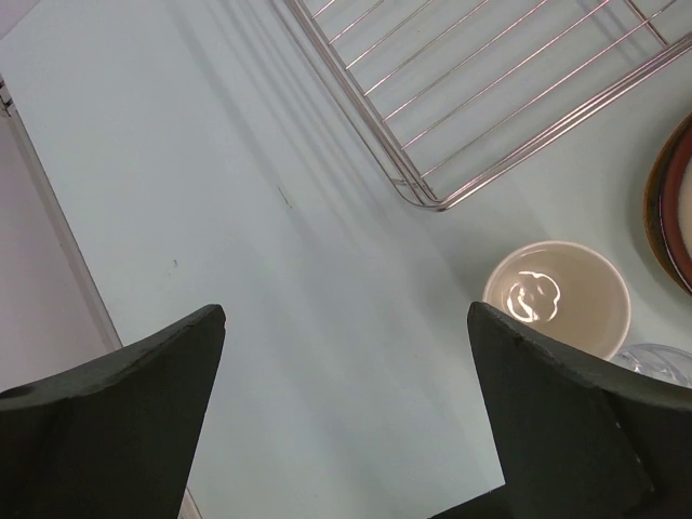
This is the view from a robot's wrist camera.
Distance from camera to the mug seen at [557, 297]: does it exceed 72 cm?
No
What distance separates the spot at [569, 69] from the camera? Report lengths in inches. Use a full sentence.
From the lens, the spot at [569, 69] is about 12.9 in away.
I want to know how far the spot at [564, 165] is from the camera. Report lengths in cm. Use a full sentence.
From where the picture was taken, the spot at [564, 165] is about 32.9 cm away.
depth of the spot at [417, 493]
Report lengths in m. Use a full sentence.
In camera coordinates, the spot at [417, 493] has a depth of 0.357 m.
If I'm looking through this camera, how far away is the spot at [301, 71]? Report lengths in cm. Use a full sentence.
The estimated depth of the spot at [301, 71] from the camera is 40.0 cm.
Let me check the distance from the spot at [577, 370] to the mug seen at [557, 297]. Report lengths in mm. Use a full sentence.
The distance separating the spot at [577, 370] and the mug seen at [557, 297] is roughly 261 mm.
